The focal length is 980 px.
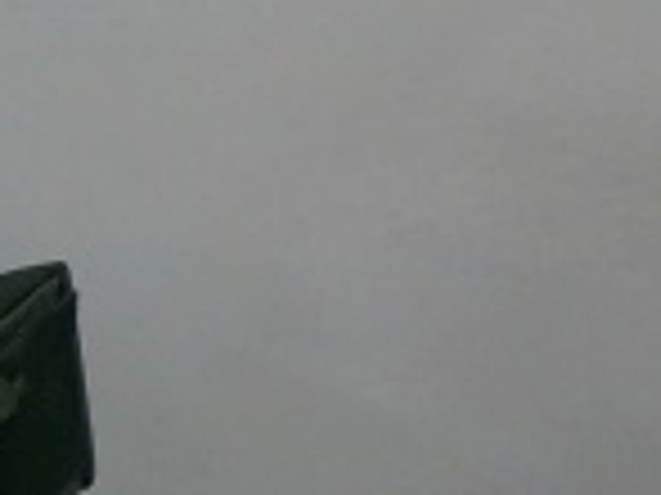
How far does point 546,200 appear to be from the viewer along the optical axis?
17.8cm

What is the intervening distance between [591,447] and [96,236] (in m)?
0.105

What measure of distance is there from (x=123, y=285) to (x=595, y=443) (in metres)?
0.092

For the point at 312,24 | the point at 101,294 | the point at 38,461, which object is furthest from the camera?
the point at 312,24

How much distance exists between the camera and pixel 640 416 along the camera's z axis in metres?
0.150

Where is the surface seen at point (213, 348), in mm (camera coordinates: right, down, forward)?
(-20, 18, 177)

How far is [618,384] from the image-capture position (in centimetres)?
15.4

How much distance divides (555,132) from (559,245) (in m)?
0.027

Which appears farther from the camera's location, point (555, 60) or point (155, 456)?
point (555, 60)

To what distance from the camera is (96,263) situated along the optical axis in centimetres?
19.5

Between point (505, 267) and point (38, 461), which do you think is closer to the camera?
point (38, 461)

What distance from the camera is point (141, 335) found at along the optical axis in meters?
0.183

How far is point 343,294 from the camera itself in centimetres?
17.7

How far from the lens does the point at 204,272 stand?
18.8 centimetres

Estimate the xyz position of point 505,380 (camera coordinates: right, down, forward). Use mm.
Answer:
(29, 22, 159)

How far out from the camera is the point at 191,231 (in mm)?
194

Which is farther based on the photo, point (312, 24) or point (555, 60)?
point (312, 24)

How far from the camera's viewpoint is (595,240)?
17.0cm

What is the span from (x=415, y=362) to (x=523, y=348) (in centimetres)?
1.8

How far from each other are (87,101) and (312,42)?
51mm

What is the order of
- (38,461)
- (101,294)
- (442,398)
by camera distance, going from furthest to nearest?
(101,294) > (442,398) > (38,461)

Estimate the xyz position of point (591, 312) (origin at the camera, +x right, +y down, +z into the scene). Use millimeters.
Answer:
(45, 11, 163)

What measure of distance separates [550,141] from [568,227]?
0.068 feet
